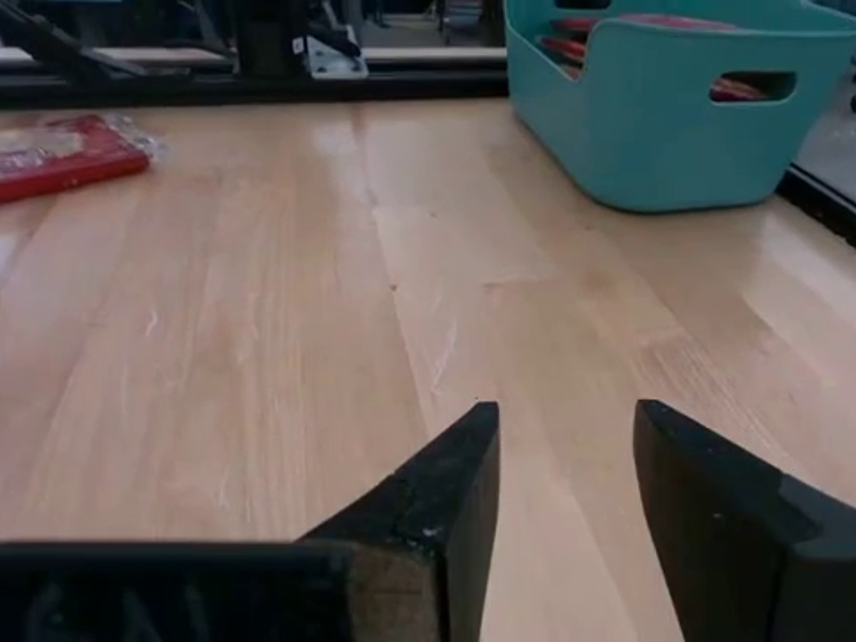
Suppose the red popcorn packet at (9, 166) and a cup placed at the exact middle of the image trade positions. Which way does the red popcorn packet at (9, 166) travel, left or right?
right
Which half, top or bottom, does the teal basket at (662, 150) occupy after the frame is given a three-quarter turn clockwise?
top
